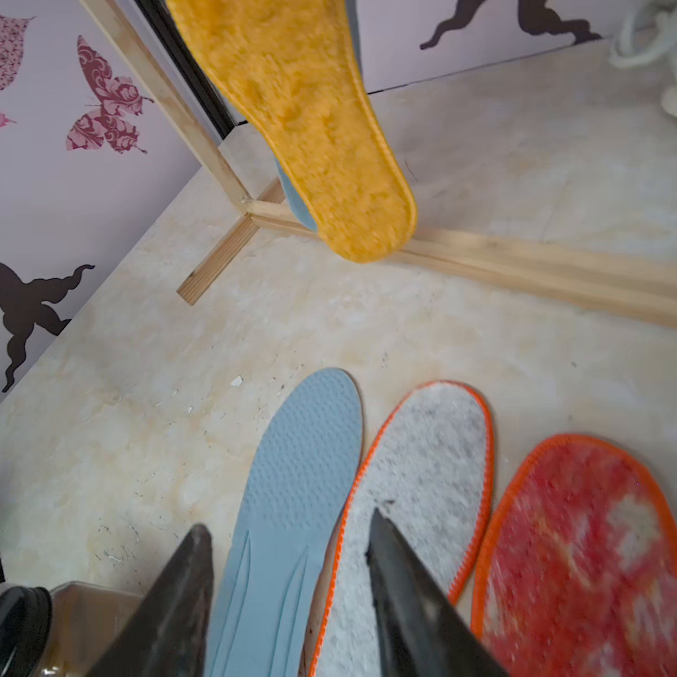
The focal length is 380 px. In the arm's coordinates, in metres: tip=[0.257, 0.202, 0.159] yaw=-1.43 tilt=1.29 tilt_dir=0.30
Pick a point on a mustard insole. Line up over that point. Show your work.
Mustard insole: pixel (274, 50)
Where the gripper would land: (433, 636)
Gap right in the image ≈ 0.018 m, ignoring height (the point only appears left of the landing spot because of the viewpoint)
Gap up in the image ≈ 0.208 m
Image right, in the arm's axes = (cos(yaw), sin(yaw)) = (cos(-1.43), sin(-1.43)) = (0.140, -0.990)
Image up, in the arm's axes = (-sin(yaw), cos(yaw)) = (0.990, 0.140)
Move = gap right × image right + gap up × image up = 0.018 × (0.140, -0.990) + 0.208 × (0.990, 0.140) = (0.208, 0.011) m
New position = tip + move = (0.257, 0.202) + (0.208, 0.011) = (0.465, 0.213) m
Length of the move = √(0.208² + 0.011²) = 0.208 m
Lined up before the move (within 0.02 m)? 0.208 ≥ 0.02, so no
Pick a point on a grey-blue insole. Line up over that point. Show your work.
Grey-blue insole: pixel (304, 466)
Where the gripper would land: (433, 636)
Gap right in the image ≈ -0.064 m
Gap up in the image ≈ 0.092 m
Image right, in the arm's axes = (cos(yaw), sin(yaw)) = (cos(-1.43), sin(-1.43)) = (0.140, -0.990)
Image up, in the arm's axes = (-sin(yaw), cos(yaw)) = (0.990, 0.140)
Move = gap right × image right + gap up × image up = -0.064 × (0.140, -0.990) + 0.092 × (0.990, 0.140) = (0.082, 0.076) m
New position = tip + move = (0.257, 0.202) + (0.082, 0.076) = (0.339, 0.278) m
Length of the move = √(0.082² + 0.076²) = 0.112 m
Lined up before the move (within 0.02 m)? 0.112 ≥ 0.02, so no
